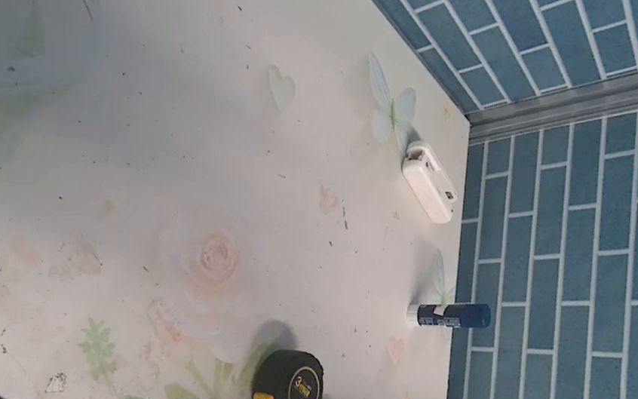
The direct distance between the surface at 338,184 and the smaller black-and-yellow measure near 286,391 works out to 8.5 in.
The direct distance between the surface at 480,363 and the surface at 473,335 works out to 1.6 in.
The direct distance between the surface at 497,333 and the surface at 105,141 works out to 22.9 in.
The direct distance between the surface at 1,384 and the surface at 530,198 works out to 26.6 in.
